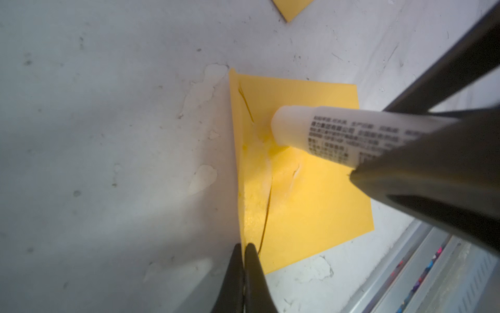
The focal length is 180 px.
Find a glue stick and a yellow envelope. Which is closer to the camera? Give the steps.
Glue stick: pixel (348, 136), depth ≈ 7.3 cm
Yellow envelope: pixel (302, 209), depth ≈ 11.4 cm
Comparison: 7.3 < 11.4
Closer to the camera: glue stick
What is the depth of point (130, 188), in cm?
8.0
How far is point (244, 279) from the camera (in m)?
0.074
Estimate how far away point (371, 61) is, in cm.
15.0
